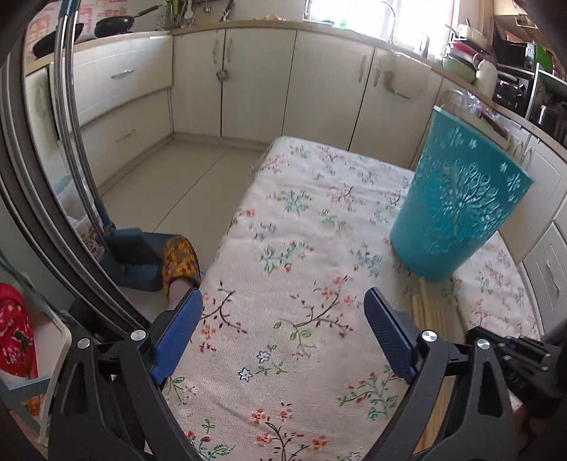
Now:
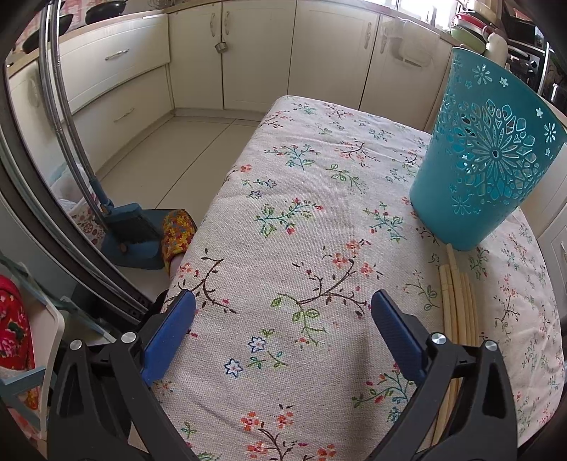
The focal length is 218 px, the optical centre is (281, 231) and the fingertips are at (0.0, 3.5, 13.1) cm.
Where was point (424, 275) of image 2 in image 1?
[398, 303]
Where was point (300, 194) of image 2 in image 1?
[296, 237]
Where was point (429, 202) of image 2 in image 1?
[405, 243]
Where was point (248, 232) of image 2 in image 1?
[254, 269]
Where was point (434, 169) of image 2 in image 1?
[410, 216]
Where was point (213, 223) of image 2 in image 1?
[225, 261]
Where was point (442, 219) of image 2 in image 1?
[416, 256]
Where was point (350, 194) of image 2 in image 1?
[337, 237]
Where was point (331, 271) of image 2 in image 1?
[320, 302]
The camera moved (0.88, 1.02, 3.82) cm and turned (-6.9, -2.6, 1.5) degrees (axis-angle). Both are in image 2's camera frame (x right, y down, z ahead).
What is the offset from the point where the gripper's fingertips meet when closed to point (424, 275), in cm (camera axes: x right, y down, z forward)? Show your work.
Same point in image 1: (398, 303)
Lens distortion: too large to triangulate
Depth by eye ≈ 14.1 cm
Right of the camera ≈ 11.1 cm
Down from the camera ≈ 3.4 cm
Offset = (right, down, depth) − fingertips = (11.1, 3.4, 14.1) − (0.0, 3.5, 13.1) = (11.1, -0.1, 1.0) cm
Between the fingers? no
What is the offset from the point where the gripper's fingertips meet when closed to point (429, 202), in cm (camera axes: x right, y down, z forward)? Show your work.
Same point in image 1: (405, 243)
Lens distortion: too large to triangulate
Depth by eye ≈ 16.2 cm
Right of the camera ≈ 13.3 cm
Down from the camera ≈ -2.6 cm
Offset = (right, down, depth) − fingertips = (13.3, -2.6, 16.2) − (0.0, 3.5, 13.1) = (13.3, -6.1, 3.1) cm
Between the fingers? no
